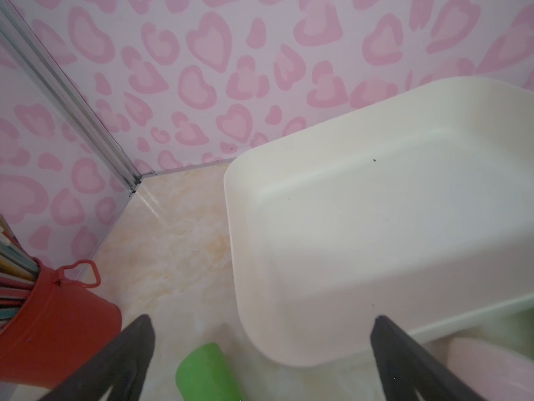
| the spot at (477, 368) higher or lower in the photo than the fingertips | lower |
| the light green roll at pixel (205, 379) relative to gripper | 2 inches left, then 5 inches down, then 2 inches forward |
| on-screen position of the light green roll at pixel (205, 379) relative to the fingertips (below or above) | below |
